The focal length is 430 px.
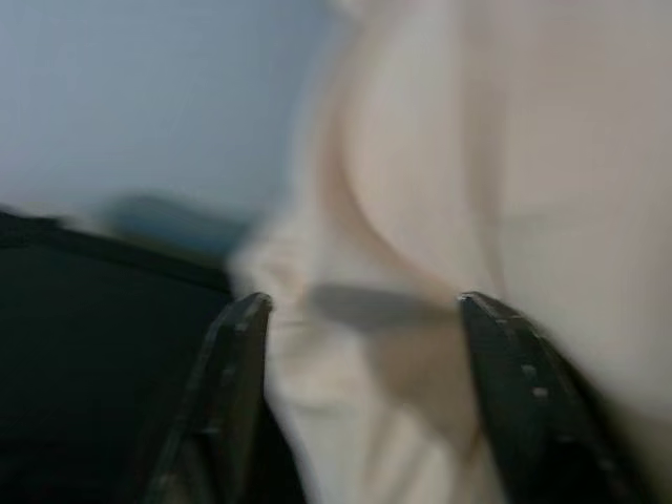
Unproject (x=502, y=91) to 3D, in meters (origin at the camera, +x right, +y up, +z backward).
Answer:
(0.037, 0.036, -0.097)

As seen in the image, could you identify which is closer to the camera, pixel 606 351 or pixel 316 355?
pixel 606 351

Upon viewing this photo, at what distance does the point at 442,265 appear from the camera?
11.9 centimetres

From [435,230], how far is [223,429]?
75 millimetres

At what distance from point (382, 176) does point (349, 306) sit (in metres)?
0.040

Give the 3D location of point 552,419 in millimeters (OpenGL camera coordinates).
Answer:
(36, -28, -72)

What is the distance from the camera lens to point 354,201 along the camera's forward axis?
0.129 meters

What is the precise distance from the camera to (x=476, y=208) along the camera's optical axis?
10.8 centimetres

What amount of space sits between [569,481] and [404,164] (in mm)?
84

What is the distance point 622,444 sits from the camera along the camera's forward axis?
6.8 centimetres

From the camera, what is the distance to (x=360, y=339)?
0.406ft

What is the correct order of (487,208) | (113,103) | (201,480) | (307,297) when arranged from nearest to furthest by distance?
(201,480)
(487,208)
(307,297)
(113,103)

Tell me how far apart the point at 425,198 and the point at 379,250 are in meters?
0.020

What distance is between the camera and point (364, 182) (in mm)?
128

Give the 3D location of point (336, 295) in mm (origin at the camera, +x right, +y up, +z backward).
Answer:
(-1, -14, -133)

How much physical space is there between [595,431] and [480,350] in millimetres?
31

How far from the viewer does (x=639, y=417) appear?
7.1cm

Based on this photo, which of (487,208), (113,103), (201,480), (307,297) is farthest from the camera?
(113,103)

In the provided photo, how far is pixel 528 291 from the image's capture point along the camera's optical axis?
0.098 metres

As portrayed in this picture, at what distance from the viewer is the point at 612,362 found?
78mm

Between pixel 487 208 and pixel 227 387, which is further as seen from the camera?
pixel 487 208

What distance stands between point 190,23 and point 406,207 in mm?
247

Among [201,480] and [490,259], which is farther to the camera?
[490,259]
